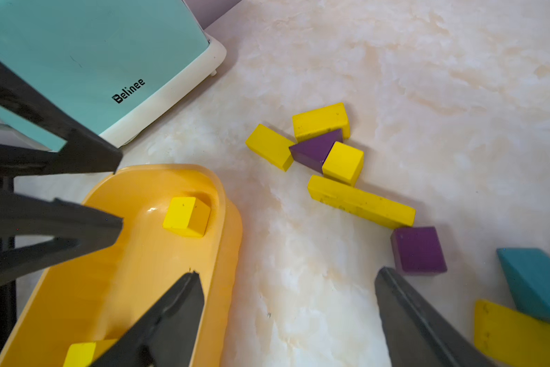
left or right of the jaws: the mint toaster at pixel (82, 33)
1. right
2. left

2.

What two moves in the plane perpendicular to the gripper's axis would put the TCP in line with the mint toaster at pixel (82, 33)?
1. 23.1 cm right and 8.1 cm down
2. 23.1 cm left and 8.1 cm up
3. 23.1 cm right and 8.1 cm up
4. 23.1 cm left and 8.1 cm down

2.

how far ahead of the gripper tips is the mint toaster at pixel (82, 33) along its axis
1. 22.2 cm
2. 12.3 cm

1.

